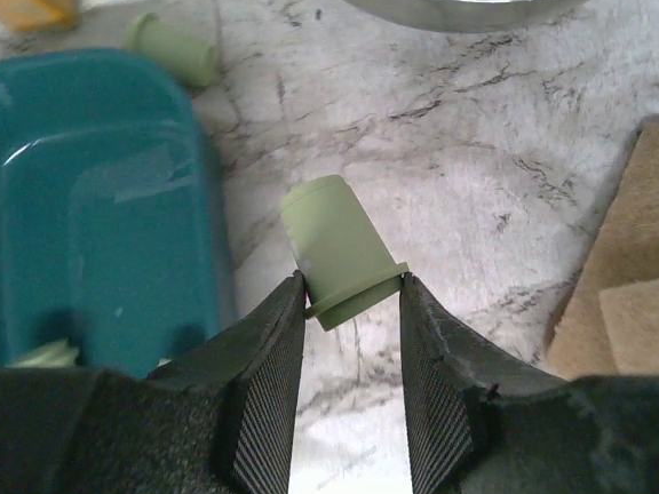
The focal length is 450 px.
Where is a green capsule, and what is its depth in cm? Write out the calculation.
Location: (332, 244)
Endpoints: (297, 188), (367, 309)
Apparent span = sqrt((367 - 297)^2 + (309 - 188)^2) = 140 px
Real span ≈ 4.5 cm
Depth = focal length * real span / apparent span = 450 * 4.5 / 140 = 14.5 cm
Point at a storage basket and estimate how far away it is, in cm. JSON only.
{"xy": [104, 210], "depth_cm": 26.2}
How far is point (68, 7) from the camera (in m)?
0.263
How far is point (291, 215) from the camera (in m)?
0.144
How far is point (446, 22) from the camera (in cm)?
21.3
